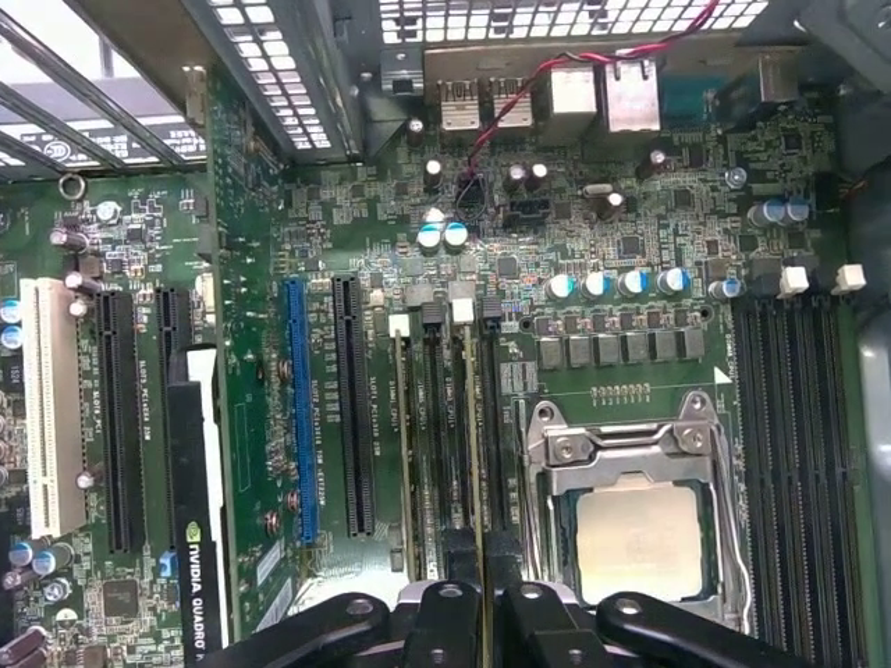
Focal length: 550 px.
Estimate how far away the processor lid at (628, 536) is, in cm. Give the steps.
Actual size ≈ 4.4 cm
Edges: (577, 539), (701, 534)
Apparent size = √((701 - 577)² + (539 - 534)²) = 124 px
Distance = focal length × actual size / apparent size = 550 × 4.4 / 124 = 19.5 cm
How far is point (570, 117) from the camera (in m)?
0.178
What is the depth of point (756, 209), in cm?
20.0
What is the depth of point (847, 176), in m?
0.200
